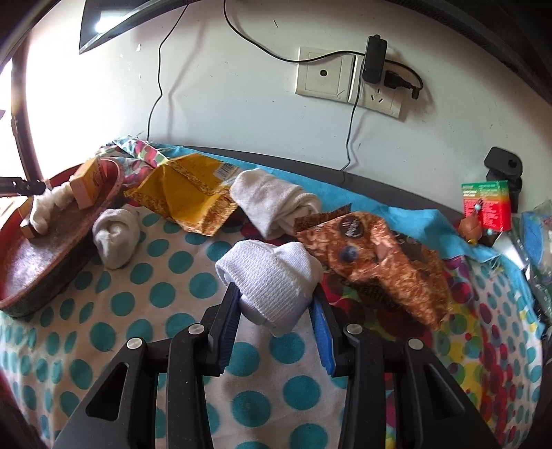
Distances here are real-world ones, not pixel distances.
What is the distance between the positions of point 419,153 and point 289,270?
0.332 meters

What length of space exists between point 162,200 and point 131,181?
5.60 inches

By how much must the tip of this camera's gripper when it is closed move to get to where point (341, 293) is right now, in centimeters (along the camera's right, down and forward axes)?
(5.4, 1.1, 3.6)

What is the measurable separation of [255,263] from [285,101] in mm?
303

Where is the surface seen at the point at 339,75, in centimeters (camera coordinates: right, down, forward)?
(9.5, -23.7, 23.9)

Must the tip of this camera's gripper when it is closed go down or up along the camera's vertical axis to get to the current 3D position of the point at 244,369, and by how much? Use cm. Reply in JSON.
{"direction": "down", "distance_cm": 4.9}

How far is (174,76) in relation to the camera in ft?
0.992

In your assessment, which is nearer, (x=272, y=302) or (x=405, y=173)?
(x=272, y=302)

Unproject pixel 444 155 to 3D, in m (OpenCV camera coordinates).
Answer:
(0.289, -0.135, 0.259)

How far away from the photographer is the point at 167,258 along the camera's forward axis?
0.583 feet

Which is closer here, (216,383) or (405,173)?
(216,383)

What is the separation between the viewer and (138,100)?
1.150 ft

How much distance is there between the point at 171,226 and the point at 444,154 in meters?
0.423

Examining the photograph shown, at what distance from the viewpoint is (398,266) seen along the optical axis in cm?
12.0

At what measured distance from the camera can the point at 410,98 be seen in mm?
226

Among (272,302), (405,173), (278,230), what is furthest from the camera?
(405,173)

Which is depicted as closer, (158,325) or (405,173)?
(158,325)

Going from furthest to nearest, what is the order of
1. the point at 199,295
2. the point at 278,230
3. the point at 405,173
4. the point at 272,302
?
the point at 405,173
the point at 278,230
the point at 199,295
the point at 272,302

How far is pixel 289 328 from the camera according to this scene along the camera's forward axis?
10.1cm

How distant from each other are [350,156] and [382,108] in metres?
0.104

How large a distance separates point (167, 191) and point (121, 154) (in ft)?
0.870

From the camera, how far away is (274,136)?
34.4 centimetres

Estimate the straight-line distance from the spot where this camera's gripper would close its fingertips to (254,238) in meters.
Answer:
0.084

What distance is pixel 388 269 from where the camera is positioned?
0.122 meters

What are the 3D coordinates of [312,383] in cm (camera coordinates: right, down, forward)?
(2.4, 9.5, 11.1)

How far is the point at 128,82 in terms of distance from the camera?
1.046 ft

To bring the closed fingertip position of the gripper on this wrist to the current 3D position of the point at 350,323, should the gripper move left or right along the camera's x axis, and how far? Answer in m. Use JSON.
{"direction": "right", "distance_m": 0.031}
